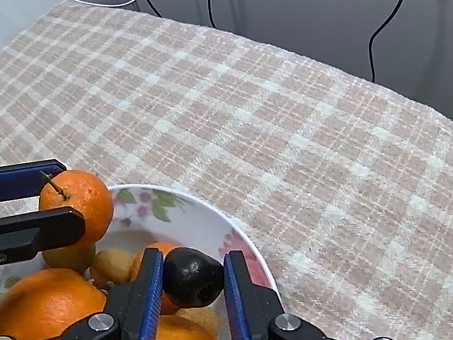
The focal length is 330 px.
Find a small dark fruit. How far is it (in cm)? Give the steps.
Location: (193, 276)
Edges: (193, 248), (193, 308)
Span in the image = 308 - 248 = 60 px
Real span: about 2.3 cm
Depth = focal length * real span / span in the image = 330 * 2.3 / 60 = 12.6 cm
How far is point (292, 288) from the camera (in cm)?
17.5
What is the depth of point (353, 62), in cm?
39.0
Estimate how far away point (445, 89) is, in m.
0.309
